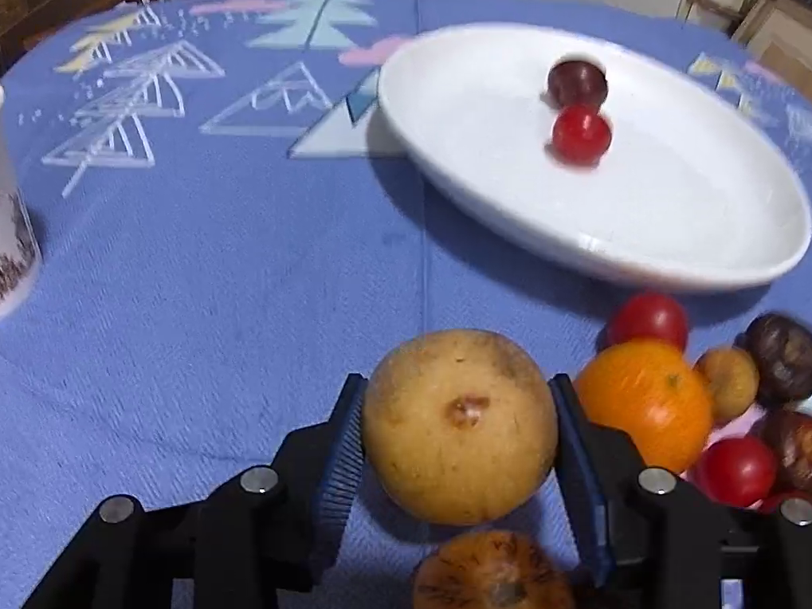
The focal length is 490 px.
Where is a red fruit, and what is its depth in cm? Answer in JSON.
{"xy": [580, 135], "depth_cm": 24.5}
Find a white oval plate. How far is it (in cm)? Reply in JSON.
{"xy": [704, 237], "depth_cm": 23.6}
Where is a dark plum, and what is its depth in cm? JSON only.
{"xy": [578, 84], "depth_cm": 27.9}
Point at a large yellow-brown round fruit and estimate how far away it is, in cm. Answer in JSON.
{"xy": [460, 428], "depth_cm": 9.2}
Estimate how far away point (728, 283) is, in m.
0.169
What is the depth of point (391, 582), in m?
0.116
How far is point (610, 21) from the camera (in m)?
0.491
